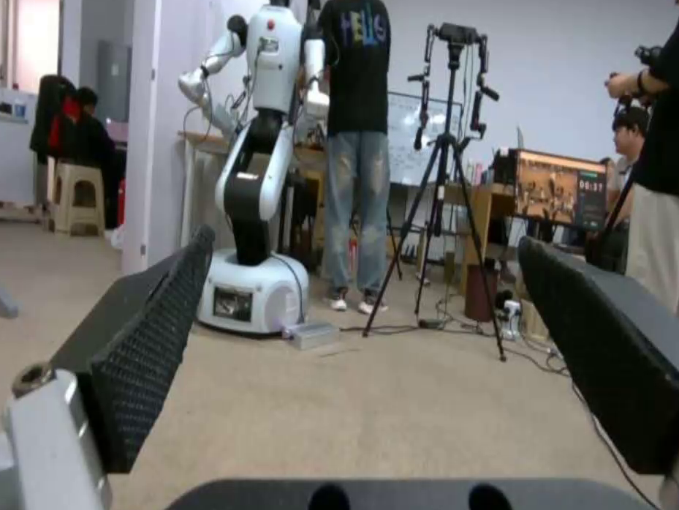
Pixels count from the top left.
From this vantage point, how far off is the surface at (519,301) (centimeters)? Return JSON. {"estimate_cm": 217}
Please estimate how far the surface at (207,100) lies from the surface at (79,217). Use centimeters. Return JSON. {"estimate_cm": 168}
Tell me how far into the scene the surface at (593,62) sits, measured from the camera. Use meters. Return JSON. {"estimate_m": 3.44}
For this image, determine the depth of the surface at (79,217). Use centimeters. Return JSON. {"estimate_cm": 261}
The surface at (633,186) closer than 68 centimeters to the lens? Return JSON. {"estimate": false}
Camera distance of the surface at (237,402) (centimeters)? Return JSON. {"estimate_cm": 102}
